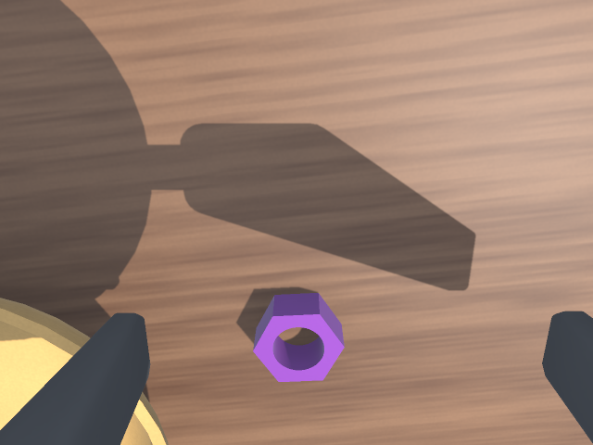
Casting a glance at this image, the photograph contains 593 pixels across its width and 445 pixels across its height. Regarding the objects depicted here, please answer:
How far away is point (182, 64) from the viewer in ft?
0.358

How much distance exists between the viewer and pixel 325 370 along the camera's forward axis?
4.98 inches

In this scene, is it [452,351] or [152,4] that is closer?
[152,4]

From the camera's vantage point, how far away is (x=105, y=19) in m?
0.106

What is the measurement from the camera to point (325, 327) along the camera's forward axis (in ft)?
0.399

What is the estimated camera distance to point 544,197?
0.120 m

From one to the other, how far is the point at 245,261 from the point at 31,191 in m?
0.053

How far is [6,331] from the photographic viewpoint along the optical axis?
0.427ft

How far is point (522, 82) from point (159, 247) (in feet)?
0.298

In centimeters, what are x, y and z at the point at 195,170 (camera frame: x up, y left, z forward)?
(1.2, 2.3, 11.8)

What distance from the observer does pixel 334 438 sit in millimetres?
148

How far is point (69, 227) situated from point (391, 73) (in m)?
0.083

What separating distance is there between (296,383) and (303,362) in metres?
0.015

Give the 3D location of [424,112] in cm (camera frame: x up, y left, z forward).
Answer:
(2.4, -2.8, 11.2)

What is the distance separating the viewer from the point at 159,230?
0.124 meters
